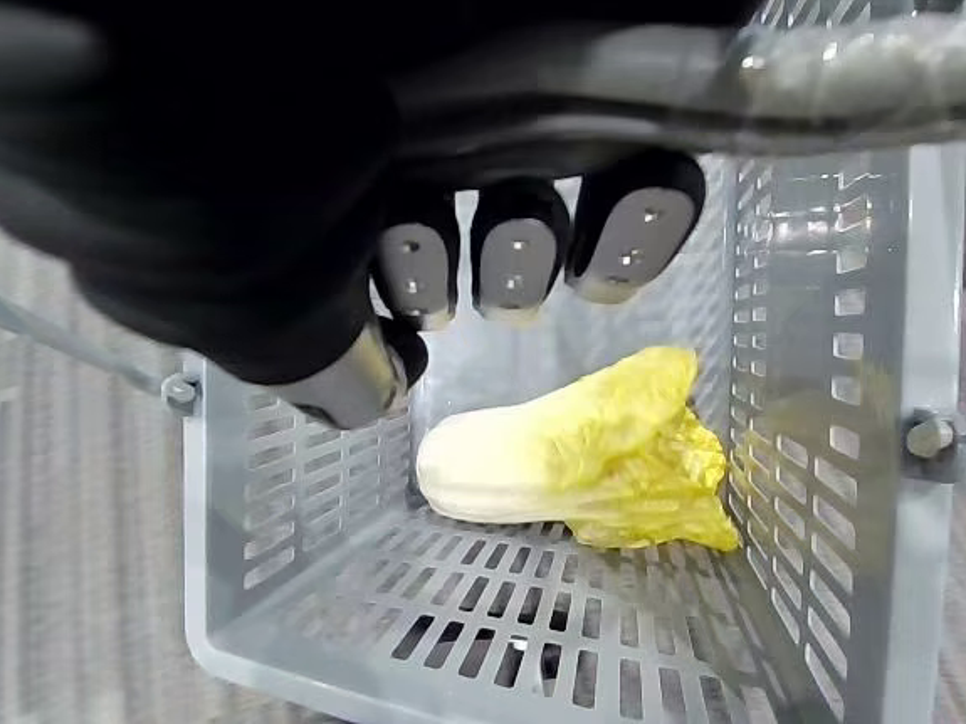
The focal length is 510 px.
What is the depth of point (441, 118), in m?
0.065
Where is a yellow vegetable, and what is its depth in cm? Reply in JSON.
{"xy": [607, 454], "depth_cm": 29.4}
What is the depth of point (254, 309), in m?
0.068
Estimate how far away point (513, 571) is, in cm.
26.4
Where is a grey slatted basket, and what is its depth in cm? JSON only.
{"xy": [346, 602], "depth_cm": 26.0}
